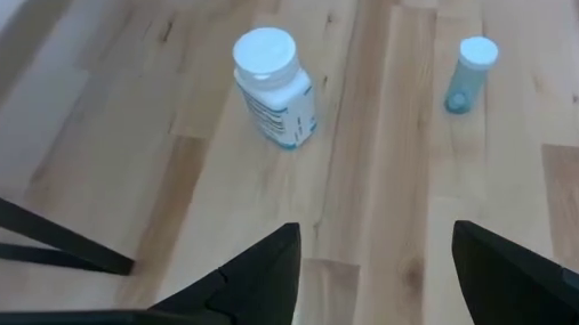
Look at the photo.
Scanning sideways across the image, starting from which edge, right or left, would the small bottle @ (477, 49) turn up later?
Left
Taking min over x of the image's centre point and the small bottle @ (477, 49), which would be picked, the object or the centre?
The centre
